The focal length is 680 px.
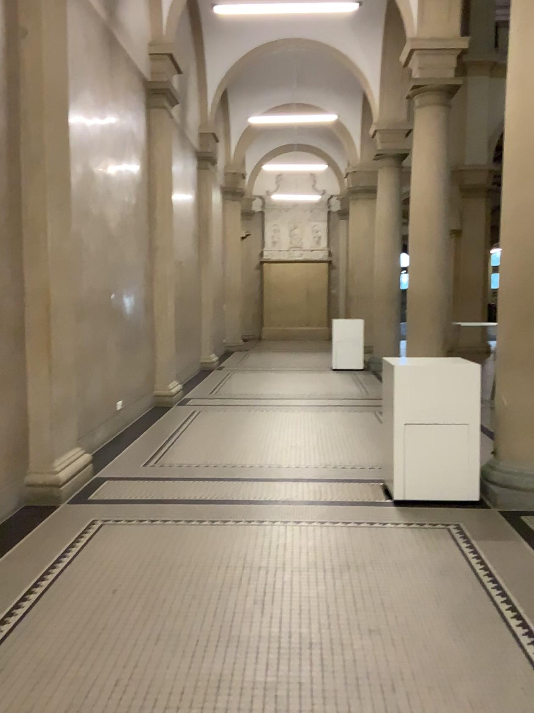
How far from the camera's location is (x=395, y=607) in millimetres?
3243

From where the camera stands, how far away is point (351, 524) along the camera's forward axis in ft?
14.4

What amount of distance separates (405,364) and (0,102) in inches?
127

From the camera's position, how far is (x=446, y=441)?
4815 mm

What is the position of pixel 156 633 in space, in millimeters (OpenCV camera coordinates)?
(-486, 1219, 3017)

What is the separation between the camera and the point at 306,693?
101 inches

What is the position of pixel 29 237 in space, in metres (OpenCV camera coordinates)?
(-1.71, -0.86, 4.89)

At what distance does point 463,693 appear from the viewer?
8.37 ft

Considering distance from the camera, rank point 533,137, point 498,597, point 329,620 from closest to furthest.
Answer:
1. point 329,620
2. point 498,597
3. point 533,137

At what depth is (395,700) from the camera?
8.24ft

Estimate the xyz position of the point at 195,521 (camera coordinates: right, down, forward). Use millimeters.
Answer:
(-469, 1072, 4443)

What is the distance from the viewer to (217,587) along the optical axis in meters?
3.46

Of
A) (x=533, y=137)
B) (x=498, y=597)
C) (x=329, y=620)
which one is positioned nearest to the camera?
(x=329, y=620)

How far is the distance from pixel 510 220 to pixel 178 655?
357 centimetres

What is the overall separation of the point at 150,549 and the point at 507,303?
2.95m

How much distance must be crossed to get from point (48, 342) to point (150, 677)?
286cm

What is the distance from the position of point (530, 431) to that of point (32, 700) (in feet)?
11.9

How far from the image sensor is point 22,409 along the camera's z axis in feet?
15.6

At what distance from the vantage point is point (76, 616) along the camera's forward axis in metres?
3.17

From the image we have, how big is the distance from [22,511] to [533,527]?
11.1 feet

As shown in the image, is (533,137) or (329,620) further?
(533,137)
